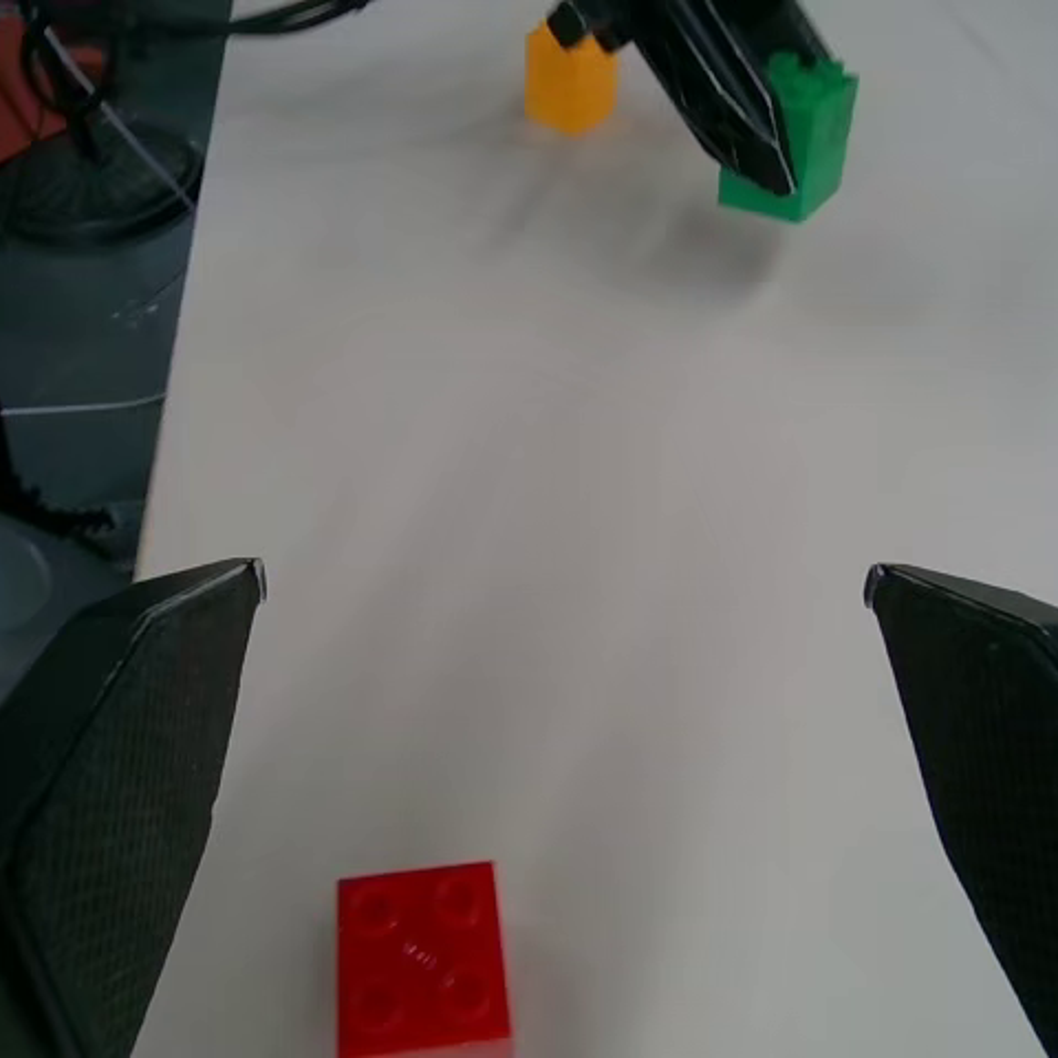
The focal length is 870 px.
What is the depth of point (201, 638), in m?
0.08
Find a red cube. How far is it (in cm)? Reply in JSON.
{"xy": [422, 962], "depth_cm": 15.7}
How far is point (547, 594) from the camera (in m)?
0.24
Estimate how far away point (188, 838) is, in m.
0.08
